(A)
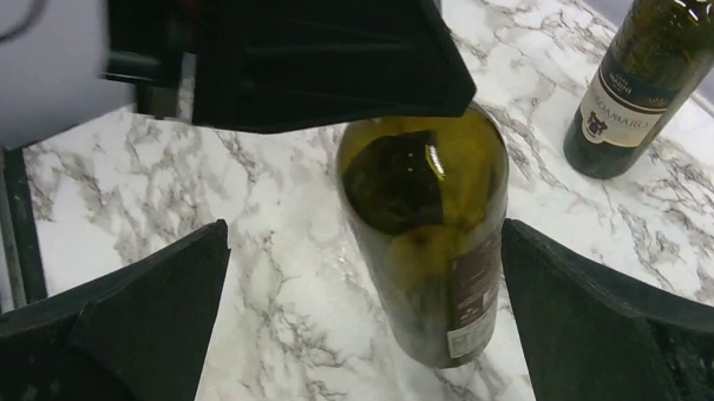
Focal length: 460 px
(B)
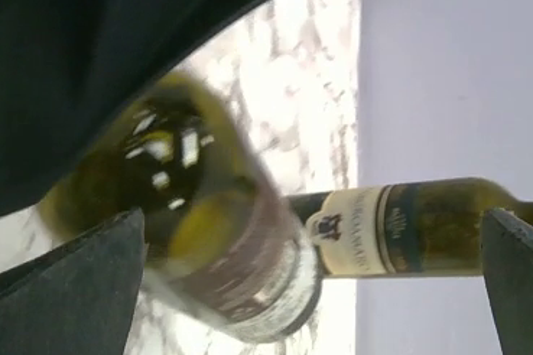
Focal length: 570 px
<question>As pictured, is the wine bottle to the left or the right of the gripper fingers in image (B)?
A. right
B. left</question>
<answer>A.</answer>
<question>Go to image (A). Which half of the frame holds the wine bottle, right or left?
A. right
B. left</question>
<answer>A.</answer>
